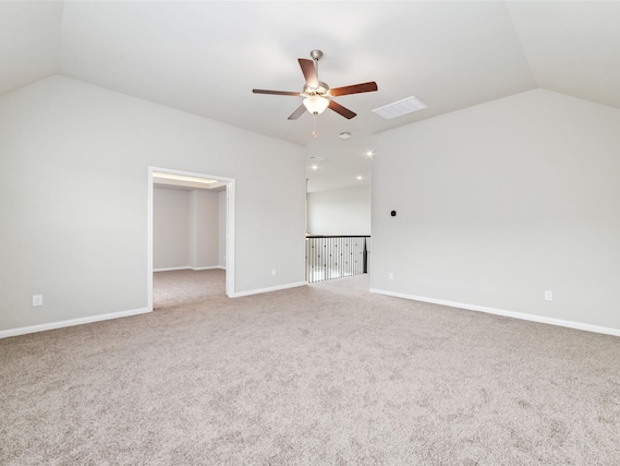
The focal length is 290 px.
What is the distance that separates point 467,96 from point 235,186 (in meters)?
3.88

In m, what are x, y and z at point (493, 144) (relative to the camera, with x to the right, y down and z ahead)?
(2.63, -1.26, 4.06)

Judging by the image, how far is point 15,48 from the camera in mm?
2713

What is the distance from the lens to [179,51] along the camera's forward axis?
3.03m

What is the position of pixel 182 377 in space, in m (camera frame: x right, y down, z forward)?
(-1.02, 1.16, 2.37)

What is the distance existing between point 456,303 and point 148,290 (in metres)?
4.62

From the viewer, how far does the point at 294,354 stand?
2.78 meters

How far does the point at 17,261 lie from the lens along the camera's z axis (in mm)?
3383

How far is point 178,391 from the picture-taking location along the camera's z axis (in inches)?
85.0

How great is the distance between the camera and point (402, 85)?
3598 mm

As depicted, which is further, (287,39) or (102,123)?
(102,123)

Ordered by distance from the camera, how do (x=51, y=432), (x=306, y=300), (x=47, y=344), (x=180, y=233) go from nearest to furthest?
(x=51, y=432) < (x=47, y=344) < (x=306, y=300) < (x=180, y=233)

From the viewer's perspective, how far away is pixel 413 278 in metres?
4.96

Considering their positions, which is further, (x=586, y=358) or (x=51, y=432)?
(x=586, y=358)

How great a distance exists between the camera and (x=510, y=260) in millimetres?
3906

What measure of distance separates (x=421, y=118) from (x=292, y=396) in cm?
446

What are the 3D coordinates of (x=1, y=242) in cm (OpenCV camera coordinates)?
(-335, 11, 329)

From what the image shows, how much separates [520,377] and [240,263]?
14.0 feet

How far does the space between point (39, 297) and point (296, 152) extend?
468 cm

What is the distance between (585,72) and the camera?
2743 millimetres

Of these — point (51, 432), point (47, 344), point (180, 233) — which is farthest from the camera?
point (180, 233)

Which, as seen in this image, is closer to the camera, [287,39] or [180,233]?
[287,39]

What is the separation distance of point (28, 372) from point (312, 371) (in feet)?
7.62
